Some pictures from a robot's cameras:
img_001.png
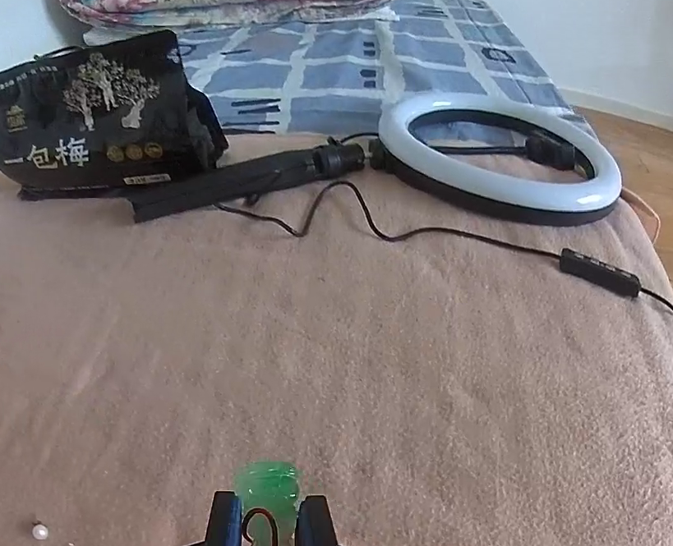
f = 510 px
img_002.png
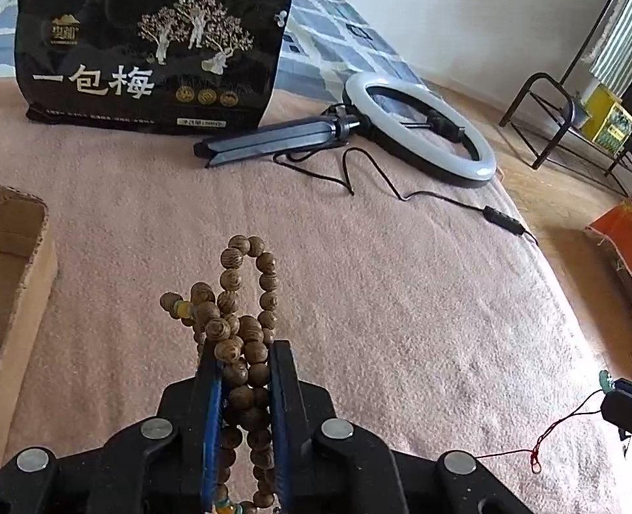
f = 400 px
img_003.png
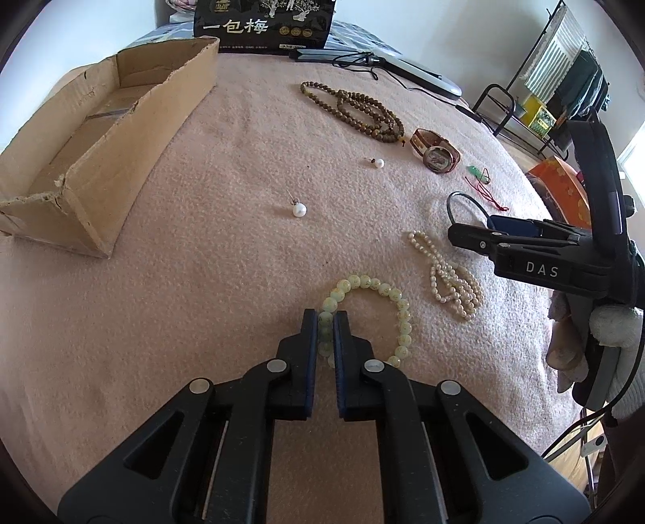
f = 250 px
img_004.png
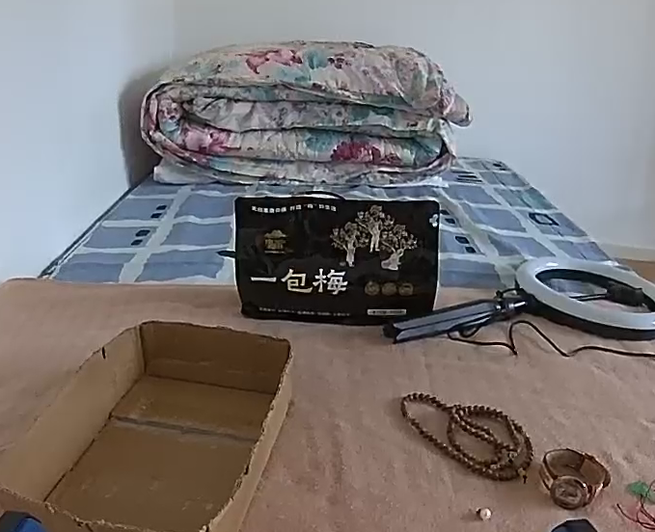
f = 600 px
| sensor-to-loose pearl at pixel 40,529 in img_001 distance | 20.7 cm |
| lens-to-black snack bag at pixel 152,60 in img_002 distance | 29.1 cm |
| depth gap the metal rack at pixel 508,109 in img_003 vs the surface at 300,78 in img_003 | 96.1 cm |
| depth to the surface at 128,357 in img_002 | 21.6 cm |
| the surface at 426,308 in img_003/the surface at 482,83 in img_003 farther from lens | the surface at 482,83 in img_003 |
